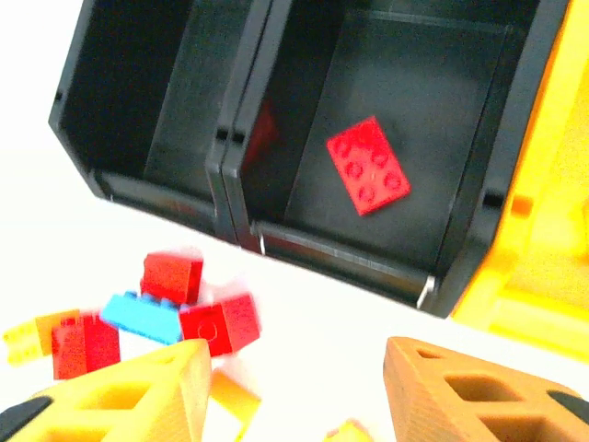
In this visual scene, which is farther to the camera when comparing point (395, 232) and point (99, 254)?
point (99, 254)

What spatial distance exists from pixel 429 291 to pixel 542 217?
8.2 centimetres

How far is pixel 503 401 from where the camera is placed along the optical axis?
0.219 ft

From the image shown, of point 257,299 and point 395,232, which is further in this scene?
point 257,299

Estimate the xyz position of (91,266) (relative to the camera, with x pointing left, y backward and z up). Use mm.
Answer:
(162, -293, -36)

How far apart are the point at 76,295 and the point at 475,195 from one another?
0.300 metres

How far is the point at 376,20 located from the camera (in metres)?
0.231

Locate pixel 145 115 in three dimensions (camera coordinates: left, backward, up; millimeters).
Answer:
(106, -264, 78)

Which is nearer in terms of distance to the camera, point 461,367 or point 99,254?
point 461,367

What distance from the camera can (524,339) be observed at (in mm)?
166

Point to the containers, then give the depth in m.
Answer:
[235, 156], 0.169 m

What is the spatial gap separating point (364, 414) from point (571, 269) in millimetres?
143

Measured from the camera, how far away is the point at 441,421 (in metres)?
0.061

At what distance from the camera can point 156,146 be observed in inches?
10.85

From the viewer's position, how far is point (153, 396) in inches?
2.50

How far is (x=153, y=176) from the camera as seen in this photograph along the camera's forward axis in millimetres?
274

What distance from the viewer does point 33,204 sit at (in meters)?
0.317

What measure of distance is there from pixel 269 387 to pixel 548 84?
0.222m
